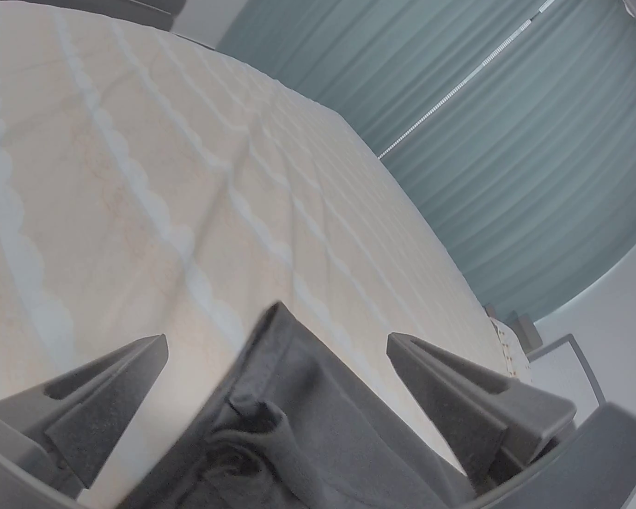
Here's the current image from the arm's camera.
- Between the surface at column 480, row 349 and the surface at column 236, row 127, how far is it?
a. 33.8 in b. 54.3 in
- a
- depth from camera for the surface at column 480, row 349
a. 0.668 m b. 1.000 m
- a
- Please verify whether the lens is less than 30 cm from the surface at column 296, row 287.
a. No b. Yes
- b
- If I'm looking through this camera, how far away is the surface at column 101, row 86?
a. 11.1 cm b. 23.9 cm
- a
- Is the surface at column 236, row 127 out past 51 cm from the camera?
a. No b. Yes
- a
